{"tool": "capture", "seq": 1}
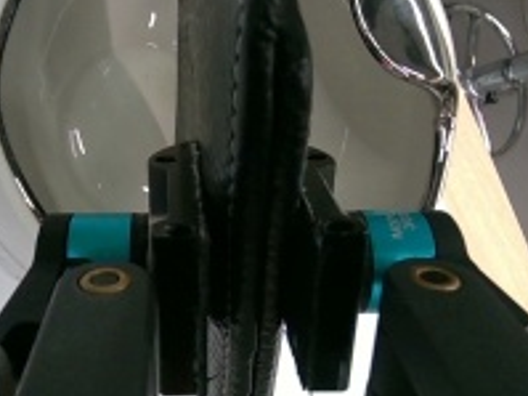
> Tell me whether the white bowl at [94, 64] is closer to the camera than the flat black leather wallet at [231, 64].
no
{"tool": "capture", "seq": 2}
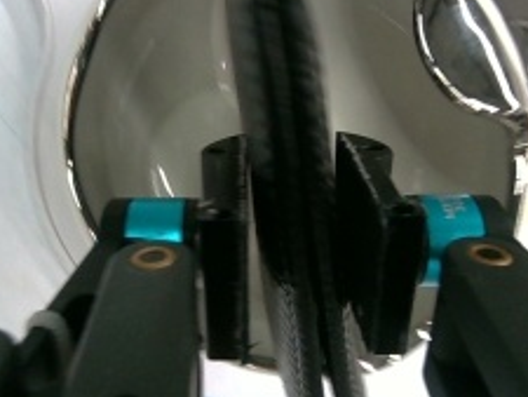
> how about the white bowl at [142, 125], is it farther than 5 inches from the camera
yes
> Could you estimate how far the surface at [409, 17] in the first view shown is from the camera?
approx. 6.0 inches
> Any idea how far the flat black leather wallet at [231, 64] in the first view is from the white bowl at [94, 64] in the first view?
approx. 5.7 inches
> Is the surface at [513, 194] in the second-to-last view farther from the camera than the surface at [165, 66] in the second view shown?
yes
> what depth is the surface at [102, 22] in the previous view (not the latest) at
approx. 7.9 inches
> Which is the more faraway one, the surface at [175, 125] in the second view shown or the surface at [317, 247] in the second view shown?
the surface at [175, 125] in the second view shown
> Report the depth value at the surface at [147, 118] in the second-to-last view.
approx. 8.9 inches
